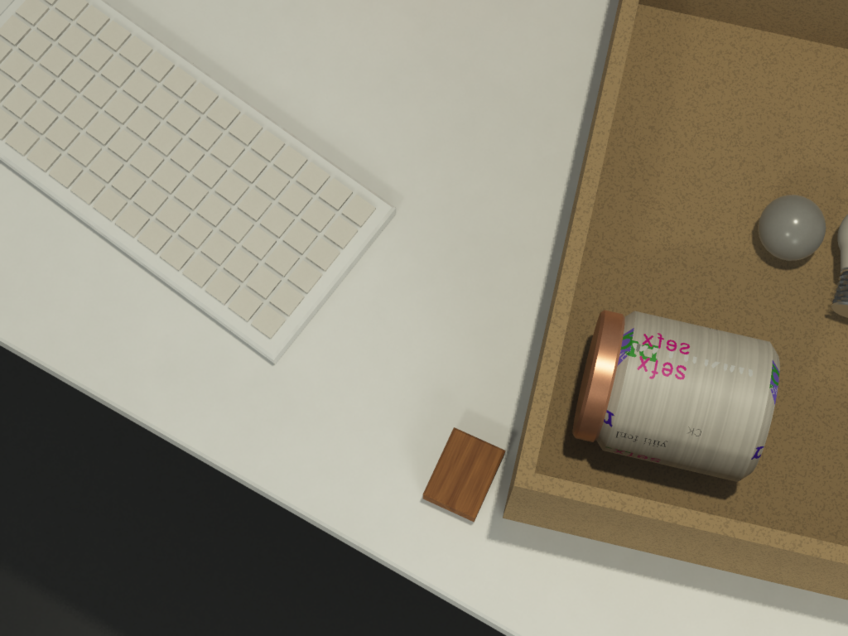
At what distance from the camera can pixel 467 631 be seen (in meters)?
1.876

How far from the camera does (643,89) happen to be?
1061 mm

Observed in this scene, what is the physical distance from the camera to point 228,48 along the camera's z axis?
3.515ft

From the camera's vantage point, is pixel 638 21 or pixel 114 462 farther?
pixel 114 462

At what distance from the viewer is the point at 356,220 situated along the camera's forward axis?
1.019 meters

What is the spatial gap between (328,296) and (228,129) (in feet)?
0.435

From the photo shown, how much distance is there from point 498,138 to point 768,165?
7.19 inches

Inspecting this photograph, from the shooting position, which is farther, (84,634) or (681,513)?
(84,634)

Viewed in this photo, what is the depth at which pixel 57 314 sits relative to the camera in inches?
40.11

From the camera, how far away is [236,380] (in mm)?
1007

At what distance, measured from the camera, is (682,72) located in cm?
106.5

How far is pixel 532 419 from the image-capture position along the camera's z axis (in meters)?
0.878

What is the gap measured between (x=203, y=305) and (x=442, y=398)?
16.6 cm

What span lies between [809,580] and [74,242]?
20.37 inches

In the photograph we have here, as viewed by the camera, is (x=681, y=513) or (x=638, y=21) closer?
(x=681, y=513)

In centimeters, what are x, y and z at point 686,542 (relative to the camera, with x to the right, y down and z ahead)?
(15.3, 13.2, 91.2)

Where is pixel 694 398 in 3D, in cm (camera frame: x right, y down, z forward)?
(15.9, 4.7, 91.3)
